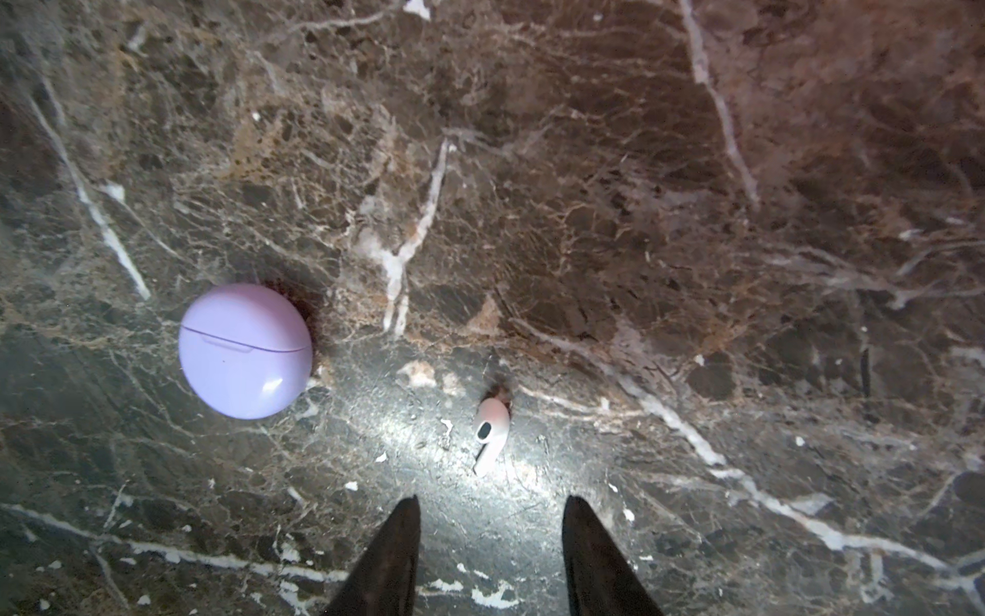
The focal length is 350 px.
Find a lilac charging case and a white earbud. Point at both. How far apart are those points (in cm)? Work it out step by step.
Lilac charging case: pixel (244, 341), depth ≈ 12.4 cm
White earbud: pixel (490, 424), depth ≈ 12.5 cm
Offset in the image plane ≈ 9.3 cm
Depth offset = 12.5 - 12.4 = 0.1 cm
Total distance = √(offset in the image plane² + depth offset²) = √(9.3² + 0.1²) = 9.3 cm
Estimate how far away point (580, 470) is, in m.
0.14
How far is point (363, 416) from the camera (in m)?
0.15
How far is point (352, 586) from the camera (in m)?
0.06
